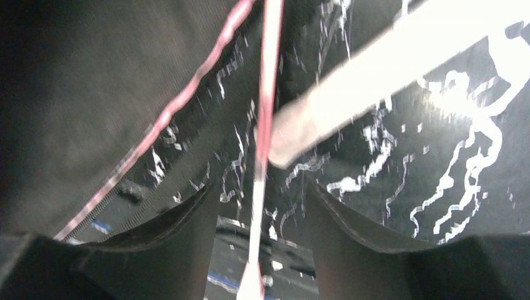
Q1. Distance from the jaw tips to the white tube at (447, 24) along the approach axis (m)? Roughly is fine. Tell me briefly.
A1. Estimated 0.03 m.

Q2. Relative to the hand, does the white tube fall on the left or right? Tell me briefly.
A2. Confirmed: right.

